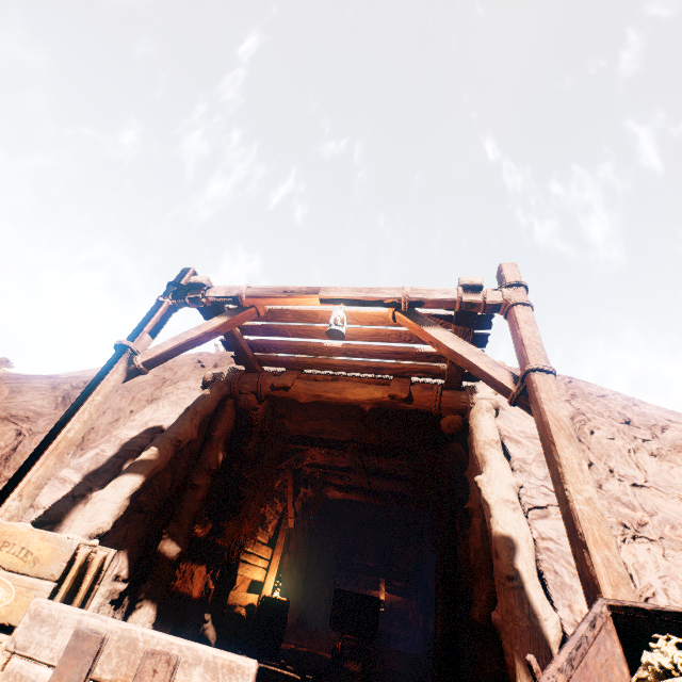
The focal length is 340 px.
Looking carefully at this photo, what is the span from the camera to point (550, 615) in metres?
2.92

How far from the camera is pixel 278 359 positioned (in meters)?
6.44

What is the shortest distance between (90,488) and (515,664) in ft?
16.5

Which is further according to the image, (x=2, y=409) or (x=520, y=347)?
(x=2, y=409)

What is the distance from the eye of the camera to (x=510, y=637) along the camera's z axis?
2.85 metres

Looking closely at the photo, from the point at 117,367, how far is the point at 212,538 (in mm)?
4876

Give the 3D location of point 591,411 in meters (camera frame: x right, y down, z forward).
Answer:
(4.56, 1.29, 6.20)

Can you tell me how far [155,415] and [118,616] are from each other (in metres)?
2.78

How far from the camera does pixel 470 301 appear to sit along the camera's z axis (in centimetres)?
401

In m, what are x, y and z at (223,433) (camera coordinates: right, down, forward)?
(-2.21, 1.73, 6.41)

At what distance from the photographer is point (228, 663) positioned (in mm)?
1401

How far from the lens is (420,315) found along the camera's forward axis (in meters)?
4.25

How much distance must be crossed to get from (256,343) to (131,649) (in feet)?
16.1

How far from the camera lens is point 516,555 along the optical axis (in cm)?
334

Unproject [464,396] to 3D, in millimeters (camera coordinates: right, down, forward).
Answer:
(2039, 927, 5648)

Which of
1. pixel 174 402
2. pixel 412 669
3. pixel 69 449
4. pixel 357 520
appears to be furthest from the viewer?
pixel 357 520

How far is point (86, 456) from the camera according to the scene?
4.90m

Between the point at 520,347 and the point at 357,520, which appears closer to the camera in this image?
the point at 520,347

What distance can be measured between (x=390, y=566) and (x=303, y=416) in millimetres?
13547

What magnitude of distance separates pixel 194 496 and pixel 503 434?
506 centimetres

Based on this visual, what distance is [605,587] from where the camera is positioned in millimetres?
2258

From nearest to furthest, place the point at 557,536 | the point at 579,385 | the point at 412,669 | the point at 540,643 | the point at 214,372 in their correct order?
the point at 540,643 < the point at 557,536 < the point at 214,372 < the point at 579,385 < the point at 412,669

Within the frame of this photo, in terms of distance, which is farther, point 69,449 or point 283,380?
point 283,380
